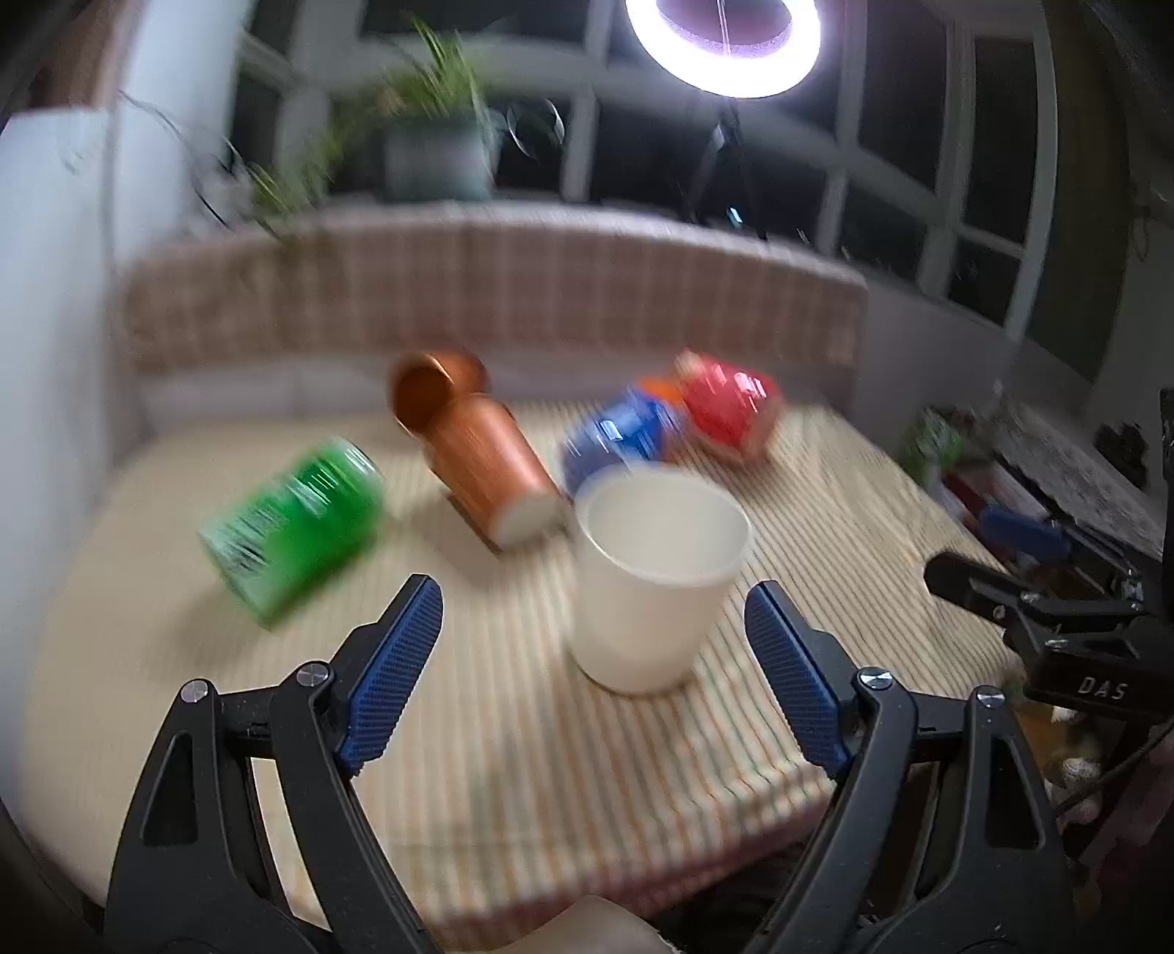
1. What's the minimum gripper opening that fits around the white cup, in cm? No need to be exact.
6 centimetres
